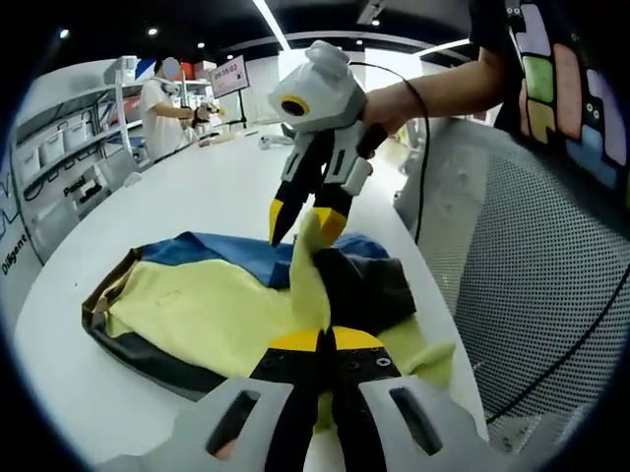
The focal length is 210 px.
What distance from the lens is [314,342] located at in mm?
89

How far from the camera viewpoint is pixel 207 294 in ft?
0.604

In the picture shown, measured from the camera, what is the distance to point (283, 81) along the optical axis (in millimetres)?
147

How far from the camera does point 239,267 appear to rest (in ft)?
0.655

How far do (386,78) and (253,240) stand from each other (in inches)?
233.71

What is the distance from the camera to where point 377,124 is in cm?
19.5

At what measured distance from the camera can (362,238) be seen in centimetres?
23.2

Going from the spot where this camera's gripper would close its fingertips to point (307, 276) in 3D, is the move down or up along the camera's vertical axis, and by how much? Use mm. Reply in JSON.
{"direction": "up", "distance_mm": 25}

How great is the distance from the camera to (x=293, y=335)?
9.5 cm

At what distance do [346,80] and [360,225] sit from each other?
0.595 feet

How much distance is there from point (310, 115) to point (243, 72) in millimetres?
1959

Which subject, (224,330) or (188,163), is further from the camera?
(188,163)

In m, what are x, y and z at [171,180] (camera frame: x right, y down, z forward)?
(-0.503, -0.187, 0.561)

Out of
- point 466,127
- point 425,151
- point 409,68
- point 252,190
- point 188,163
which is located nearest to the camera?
point 466,127

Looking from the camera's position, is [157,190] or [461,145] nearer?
[461,145]

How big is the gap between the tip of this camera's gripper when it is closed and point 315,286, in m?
0.019

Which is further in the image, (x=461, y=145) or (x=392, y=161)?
(x=392, y=161)

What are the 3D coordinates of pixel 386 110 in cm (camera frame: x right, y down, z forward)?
(7.1, -13.4, 18.8)

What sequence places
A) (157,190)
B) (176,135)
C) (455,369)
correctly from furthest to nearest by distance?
1. (176,135)
2. (157,190)
3. (455,369)

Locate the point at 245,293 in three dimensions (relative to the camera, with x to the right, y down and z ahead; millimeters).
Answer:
(-71, 55, 185)

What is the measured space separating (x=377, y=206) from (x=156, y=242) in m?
0.351

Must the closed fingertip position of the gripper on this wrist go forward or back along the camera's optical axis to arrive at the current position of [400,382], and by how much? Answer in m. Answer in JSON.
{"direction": "back", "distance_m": 0.070}

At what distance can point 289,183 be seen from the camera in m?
0.205

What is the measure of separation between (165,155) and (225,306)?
155.3cm

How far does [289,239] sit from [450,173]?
0.231 m

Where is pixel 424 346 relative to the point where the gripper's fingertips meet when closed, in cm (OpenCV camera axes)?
(8.4, 3.7, 0.8)

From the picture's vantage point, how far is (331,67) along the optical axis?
0.436 feet
